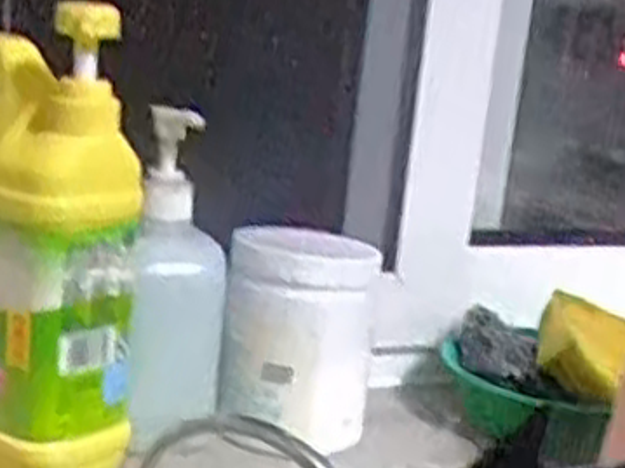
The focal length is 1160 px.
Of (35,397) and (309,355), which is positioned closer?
(35,397)

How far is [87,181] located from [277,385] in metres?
0.183

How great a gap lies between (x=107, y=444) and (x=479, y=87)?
14.27 inches

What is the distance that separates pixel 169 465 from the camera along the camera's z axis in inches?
24.19

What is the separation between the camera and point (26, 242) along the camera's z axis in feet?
1.738

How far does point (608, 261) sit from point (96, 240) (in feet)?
1.503

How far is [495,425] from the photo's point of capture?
724 mm

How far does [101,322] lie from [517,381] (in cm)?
28.3

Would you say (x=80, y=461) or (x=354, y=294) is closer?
(x=80, y=461)

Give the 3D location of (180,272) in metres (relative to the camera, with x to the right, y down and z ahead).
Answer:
(-0.075, 0.022, 0.651)

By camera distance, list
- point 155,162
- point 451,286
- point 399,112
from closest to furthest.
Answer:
point 155,162 → point 399,112 → point 451,286

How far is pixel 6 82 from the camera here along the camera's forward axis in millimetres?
562

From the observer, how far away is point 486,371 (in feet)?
2.392

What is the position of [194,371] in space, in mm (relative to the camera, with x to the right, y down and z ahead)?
(-67, 77, 650)

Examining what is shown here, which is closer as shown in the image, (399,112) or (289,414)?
(289,414)

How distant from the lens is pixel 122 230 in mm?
558

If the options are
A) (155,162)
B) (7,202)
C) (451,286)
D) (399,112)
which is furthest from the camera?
(451,286)

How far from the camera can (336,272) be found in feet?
2.172

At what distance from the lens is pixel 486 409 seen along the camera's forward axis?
72.7 centimetres

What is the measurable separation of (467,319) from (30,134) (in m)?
0.352

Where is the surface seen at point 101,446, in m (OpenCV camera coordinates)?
(-0.105, 0.106, 0.573)

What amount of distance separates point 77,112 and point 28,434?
15.9 cm

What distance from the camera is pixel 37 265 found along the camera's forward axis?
529 millimetres
